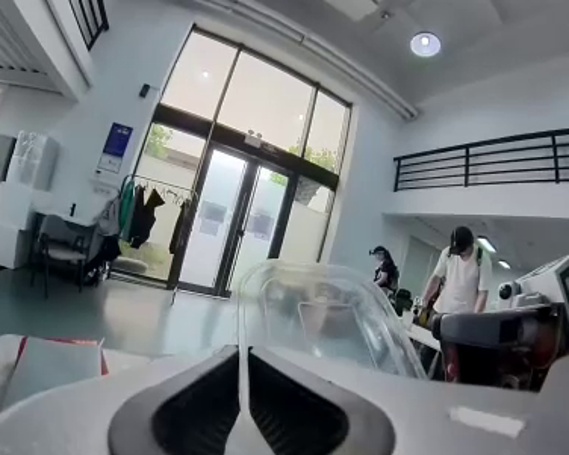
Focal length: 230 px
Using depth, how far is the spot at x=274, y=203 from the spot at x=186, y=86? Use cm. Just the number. 238.0
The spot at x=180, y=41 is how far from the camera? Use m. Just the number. 2.738
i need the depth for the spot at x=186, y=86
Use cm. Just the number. 304.9
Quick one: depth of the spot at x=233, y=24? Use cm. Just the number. 306.0
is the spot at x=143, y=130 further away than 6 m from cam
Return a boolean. false
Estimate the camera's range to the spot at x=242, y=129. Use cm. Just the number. 352.8
